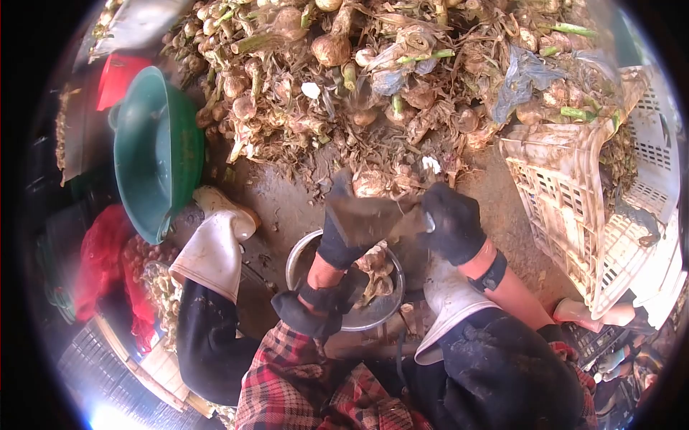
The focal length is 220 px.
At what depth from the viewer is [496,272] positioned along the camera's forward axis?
9.70 inches

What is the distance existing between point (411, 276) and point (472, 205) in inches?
13.72

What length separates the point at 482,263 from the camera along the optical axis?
257 millimetres

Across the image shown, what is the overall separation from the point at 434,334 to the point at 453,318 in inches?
1.45

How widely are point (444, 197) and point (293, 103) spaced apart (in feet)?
0.910

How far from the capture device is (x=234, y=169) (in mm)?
513

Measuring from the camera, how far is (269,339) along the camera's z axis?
26.2 cm

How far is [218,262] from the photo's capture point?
1.296 feet

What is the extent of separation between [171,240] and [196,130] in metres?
0.553

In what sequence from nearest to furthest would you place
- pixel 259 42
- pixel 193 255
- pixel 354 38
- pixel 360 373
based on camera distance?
pixel 259 42
pixel 354 38
pixel 360 373
pixel 193 255

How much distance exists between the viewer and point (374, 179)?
0.248 metres

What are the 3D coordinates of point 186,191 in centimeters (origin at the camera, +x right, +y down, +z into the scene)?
(-48.4, -8.5, 47.2)

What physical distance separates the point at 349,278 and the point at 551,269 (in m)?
0.651

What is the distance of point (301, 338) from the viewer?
0.249 meters

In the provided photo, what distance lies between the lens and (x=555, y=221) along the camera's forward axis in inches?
12.09

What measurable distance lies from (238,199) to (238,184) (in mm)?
43

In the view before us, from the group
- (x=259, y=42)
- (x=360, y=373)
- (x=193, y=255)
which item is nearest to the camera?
(x=259, y=42)

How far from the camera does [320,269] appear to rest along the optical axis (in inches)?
10.02

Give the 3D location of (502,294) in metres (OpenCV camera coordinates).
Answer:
(0.194, 0.098, 0.242)

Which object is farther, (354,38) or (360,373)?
(360,373)

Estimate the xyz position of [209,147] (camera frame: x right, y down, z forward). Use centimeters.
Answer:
(-41.8, -20.9, 48.5)

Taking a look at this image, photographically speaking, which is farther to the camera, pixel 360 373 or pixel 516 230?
pixel 516 230
